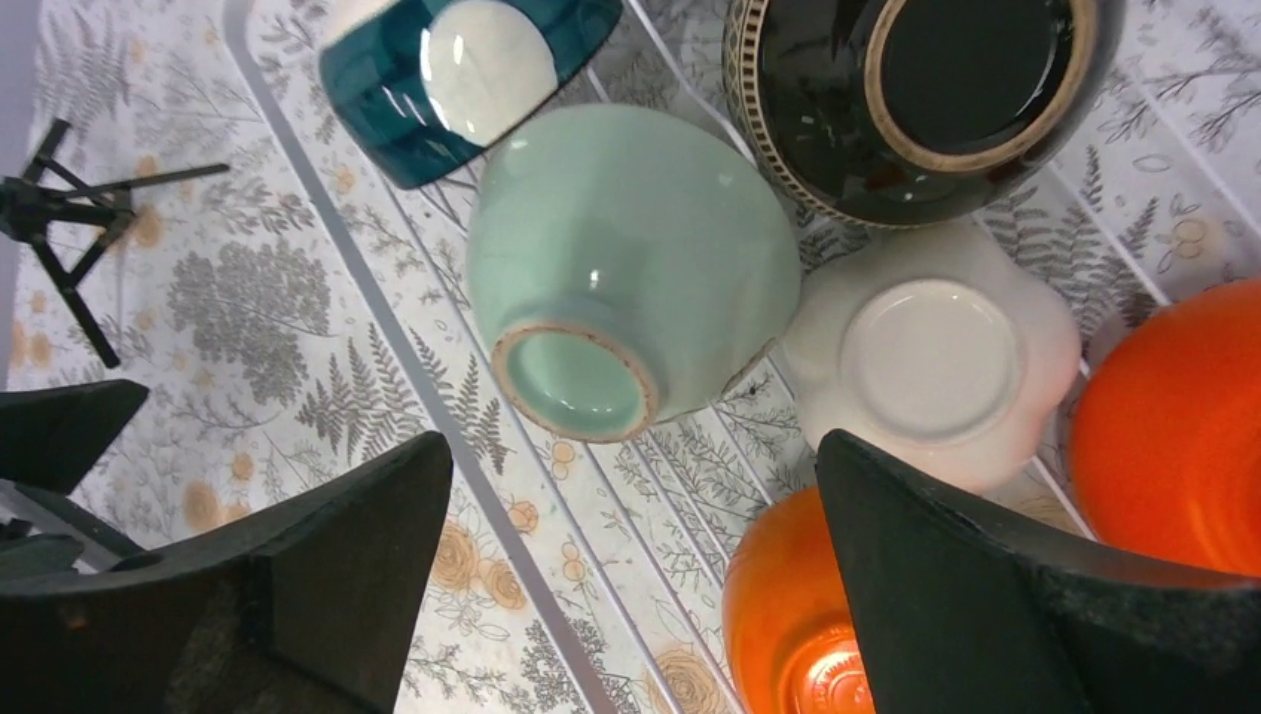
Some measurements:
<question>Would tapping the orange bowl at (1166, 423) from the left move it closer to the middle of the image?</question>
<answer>no</answer>
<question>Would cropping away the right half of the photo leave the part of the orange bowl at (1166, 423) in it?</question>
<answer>no</answer>
